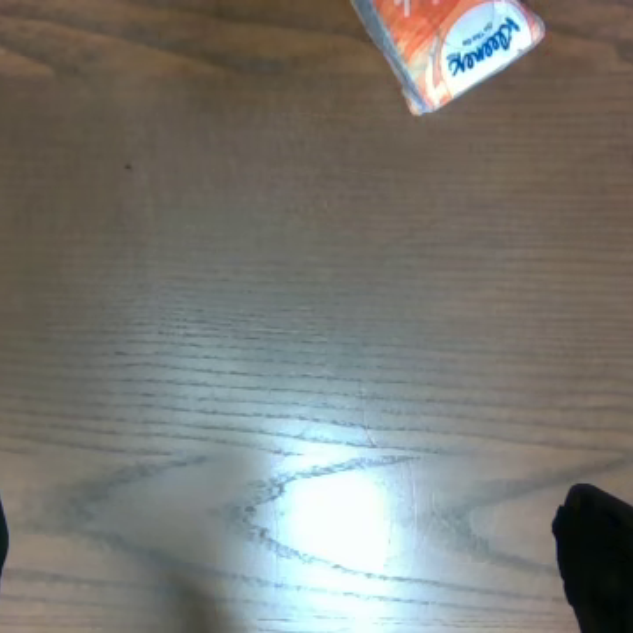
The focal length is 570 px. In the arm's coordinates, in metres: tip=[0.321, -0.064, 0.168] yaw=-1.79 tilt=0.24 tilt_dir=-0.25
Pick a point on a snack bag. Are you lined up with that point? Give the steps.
Snack bag: pixel (449, 41)
Spot straight below the gripper: (270, 307)
Gap right in the image ~ 0.066 m
Gap up in the image ~ 0.109 m
Image right, in the arm's axes = (cos(yaw), sin(yaw)) = (cos(-1.79), sin(-1.79)) = (-0.217, -0.976)
Image up, in the arm's axes = (-sin(yaw), cos(yaw)) = (0.976, -0.217)
Move = gap right * image right + gap up * image up = 0.066 * (-0.217, -0.976) + 0.109 * (0.976, -0.217) = (0.092, -0.088) m
Target = tip + move = (0.321, -0.064) + (0.092, -0.088) = (0.413, -0.152) m
Distance to move = sqrt(0.092**2 + (-0.088)**2) = 0.127 m
Lined up (within 0.02 m)? 0.127 >= 0.02, so no
